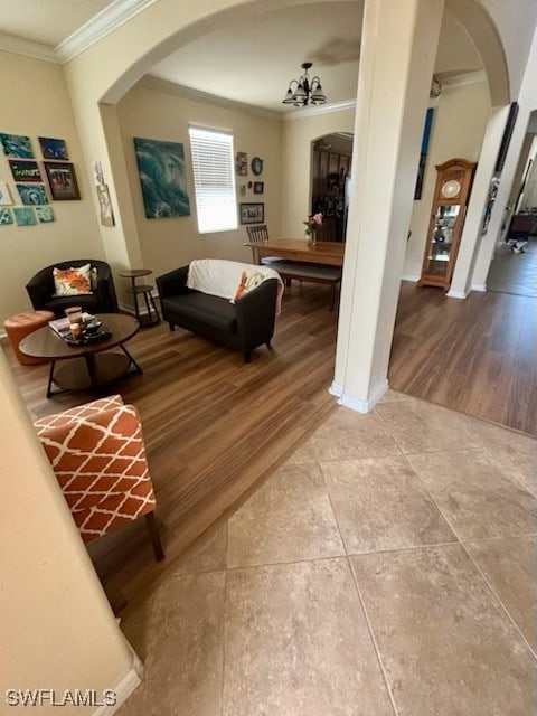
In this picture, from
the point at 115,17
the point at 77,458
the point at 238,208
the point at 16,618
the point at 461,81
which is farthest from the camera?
the point at 238,208

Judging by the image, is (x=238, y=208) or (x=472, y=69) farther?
(x=238, y=208)

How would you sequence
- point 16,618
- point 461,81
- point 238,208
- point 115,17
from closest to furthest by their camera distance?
point 16,618
point 115,17
point 461,81
point 238,208

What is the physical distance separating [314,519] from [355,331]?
47.1 inches

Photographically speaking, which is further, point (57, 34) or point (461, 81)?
point (461, 81)

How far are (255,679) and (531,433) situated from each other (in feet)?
6.92

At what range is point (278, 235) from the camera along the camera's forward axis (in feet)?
23.0

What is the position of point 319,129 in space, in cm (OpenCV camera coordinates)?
(92, -413, 580)

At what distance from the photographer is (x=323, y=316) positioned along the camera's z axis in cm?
410

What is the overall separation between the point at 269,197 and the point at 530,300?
480cm

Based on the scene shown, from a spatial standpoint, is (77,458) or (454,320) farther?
(454,320)

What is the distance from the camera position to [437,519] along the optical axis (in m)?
1.57

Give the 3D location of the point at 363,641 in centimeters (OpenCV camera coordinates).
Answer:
(34, 101, 114)

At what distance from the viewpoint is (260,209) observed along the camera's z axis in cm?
631

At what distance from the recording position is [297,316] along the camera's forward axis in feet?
13.5

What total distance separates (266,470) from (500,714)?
1.21 metres

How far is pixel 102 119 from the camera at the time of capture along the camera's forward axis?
341 cm

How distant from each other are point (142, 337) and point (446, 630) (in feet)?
11.3

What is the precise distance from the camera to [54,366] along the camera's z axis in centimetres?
273

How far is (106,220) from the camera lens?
396cm

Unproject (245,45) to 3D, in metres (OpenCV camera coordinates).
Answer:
(-0.24, -3.24, 3.34)

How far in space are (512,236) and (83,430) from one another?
11918 millimetres

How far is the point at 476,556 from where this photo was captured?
1.41m
